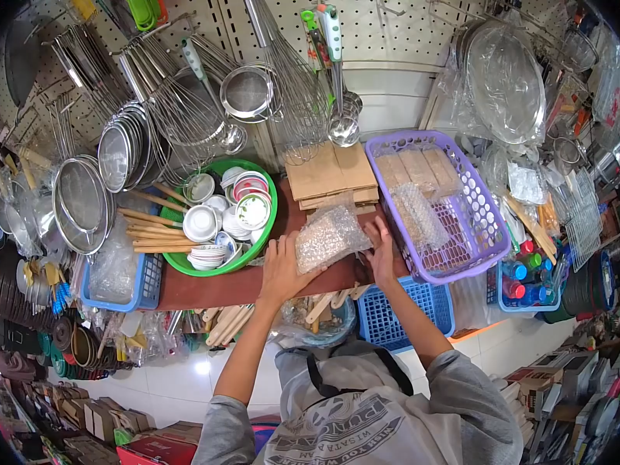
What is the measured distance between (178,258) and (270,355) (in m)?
1.02

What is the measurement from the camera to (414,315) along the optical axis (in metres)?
0.44

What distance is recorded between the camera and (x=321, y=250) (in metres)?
0.48

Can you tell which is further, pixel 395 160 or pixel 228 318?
pixel 228 318

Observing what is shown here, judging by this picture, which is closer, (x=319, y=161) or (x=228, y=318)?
(x=319, y=161)

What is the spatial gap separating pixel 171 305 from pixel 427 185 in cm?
83.2

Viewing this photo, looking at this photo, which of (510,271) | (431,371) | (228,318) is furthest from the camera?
(228,318)

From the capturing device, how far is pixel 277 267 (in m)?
0.47

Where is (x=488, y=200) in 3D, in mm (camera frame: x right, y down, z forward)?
(507, -93, 536)

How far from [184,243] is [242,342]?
0.32 m

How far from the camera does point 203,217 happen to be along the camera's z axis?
0.54 m

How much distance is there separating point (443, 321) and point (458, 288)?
0.20 m

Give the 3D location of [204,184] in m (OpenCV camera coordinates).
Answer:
(-0.304, -0.138, 0.633)

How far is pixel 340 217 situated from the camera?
18.81 inches

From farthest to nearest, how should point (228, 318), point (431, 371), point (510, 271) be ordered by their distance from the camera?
point (228, 318) → point (510, 271) → point (431, 371)

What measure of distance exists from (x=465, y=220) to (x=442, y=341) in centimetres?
43.4

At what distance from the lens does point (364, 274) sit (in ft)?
2.03

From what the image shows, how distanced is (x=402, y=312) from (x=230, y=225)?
459mm

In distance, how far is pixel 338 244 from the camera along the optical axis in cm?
47.1

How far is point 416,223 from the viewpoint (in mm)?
550

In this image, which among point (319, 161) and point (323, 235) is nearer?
point (323, 235)

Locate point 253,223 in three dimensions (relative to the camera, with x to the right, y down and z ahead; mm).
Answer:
(-137, -22, 563)

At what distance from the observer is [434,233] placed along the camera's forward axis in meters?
0.54
